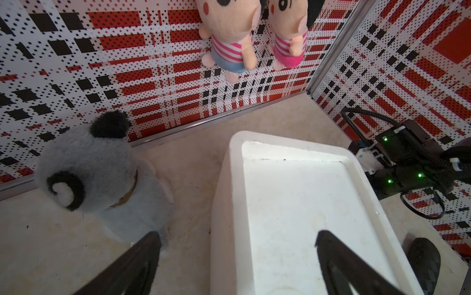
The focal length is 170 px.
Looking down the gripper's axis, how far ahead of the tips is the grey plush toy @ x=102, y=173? 112 mm
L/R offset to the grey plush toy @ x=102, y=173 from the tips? left: 174 mm
